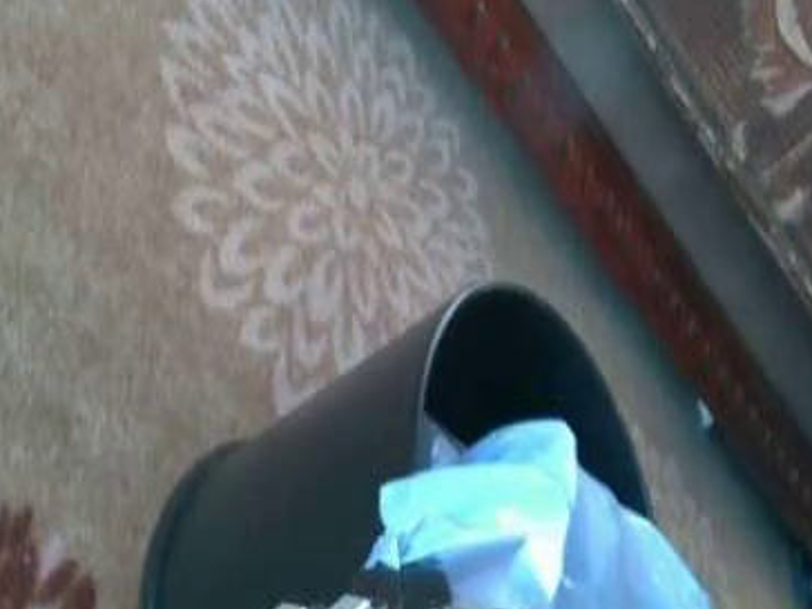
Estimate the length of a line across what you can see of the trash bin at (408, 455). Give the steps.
Actual size: about 31.1 cm
Edges: (151, 546), (605, 386)
Apparent size = sqrt((605 - 151)^2 + (546 - 386)^2) = 481 px
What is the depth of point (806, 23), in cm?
62.8
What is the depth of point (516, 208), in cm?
94.5
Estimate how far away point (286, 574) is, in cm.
38.0
